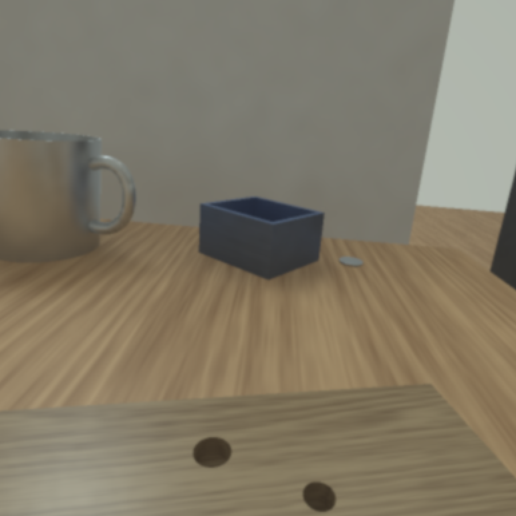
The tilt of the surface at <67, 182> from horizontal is 87°.
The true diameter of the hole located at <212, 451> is 0.5 inches.
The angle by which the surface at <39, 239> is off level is 87°.
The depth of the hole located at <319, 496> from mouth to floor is 0.3 inches.
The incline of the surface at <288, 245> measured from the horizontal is 90°.
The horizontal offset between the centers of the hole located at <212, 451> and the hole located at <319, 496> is 1.4 inches.
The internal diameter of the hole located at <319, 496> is 0.4 inches.
